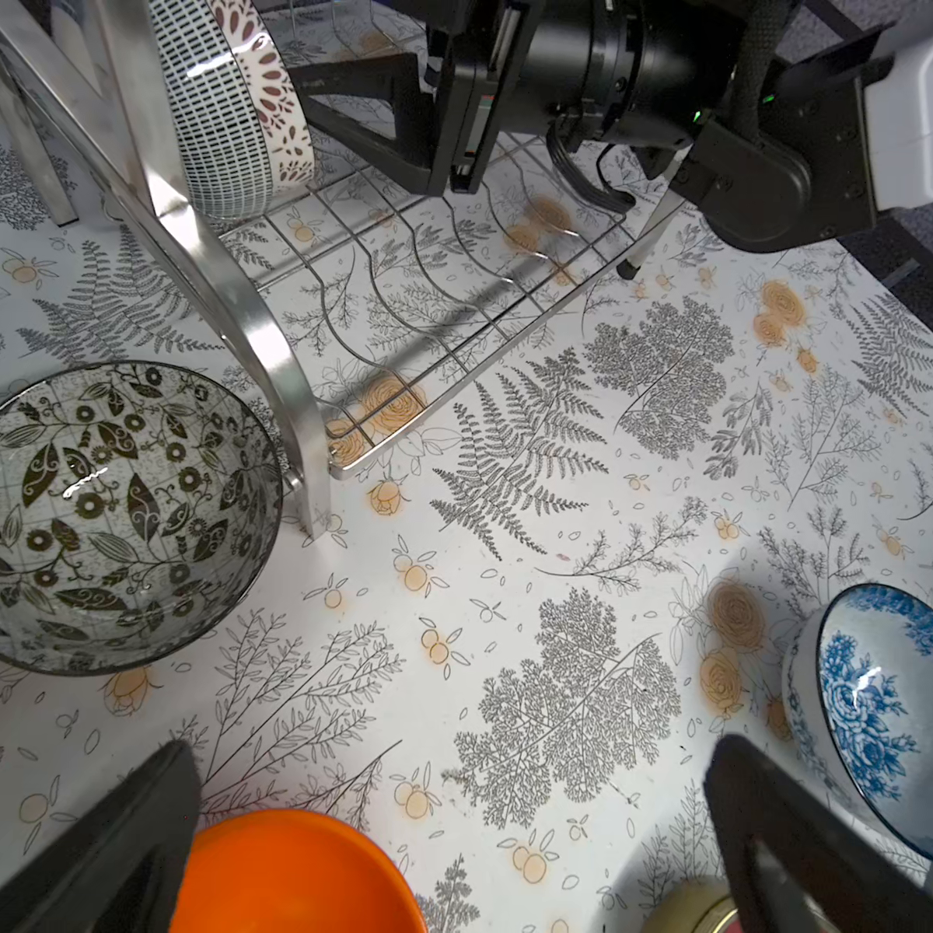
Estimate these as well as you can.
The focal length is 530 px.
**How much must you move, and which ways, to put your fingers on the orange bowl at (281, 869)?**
6.2 centimeters left, 12.5 centimeters down and 4.7 centimeters forward

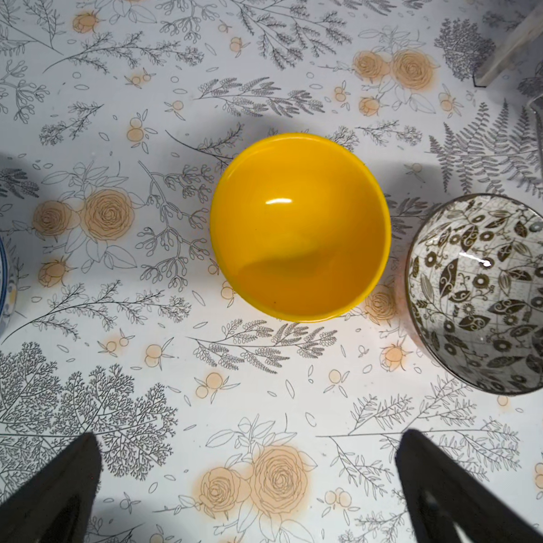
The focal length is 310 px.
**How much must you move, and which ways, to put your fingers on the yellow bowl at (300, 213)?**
4.1 centimeters right, 2.0 centimeters up and 16.2 centimeters forward

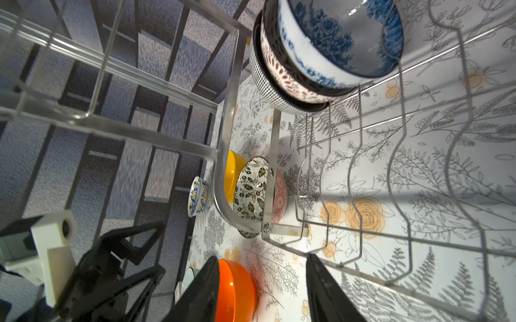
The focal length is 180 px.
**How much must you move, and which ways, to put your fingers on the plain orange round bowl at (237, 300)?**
3.4 centimeters left, 18.9 centimeters down and 8.4 centimeters forward

